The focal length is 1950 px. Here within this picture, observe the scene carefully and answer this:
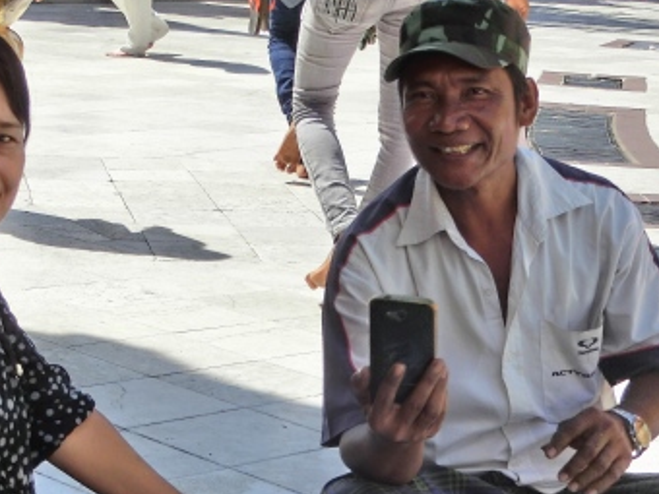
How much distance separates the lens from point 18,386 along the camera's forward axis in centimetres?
298

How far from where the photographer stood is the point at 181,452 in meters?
4.61

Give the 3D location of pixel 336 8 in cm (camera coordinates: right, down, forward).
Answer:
(2, -74, 609)

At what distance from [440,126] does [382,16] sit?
9.13 ft

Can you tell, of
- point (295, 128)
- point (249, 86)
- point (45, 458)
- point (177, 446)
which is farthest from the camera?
point (249, 86)

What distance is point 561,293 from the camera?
3510 mm

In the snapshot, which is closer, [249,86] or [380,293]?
[380,293]

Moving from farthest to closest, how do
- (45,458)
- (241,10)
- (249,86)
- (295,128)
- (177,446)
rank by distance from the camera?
1. (241,10)
2. (249,86)
3. (295,128)
4. (177,446)
5. (45,458)

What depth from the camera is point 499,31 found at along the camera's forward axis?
341 centimetres

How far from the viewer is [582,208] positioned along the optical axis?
3.53 m

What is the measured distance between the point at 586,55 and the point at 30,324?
1016 centimetres

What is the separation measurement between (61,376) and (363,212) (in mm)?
711

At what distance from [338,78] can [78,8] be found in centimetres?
1176

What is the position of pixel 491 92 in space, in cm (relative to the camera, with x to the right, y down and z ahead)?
(28, -27, 341)

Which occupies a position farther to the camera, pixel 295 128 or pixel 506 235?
pixel 295 128

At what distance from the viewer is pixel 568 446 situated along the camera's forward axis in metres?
3.36

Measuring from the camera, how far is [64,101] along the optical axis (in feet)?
35.8

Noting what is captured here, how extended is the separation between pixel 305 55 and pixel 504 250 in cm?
286

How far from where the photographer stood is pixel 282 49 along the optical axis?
7899 millimetres

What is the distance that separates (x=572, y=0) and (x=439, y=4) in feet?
62.3

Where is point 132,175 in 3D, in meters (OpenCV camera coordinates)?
(-0.86, -0.31, 8.56)

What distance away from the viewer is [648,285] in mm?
3528
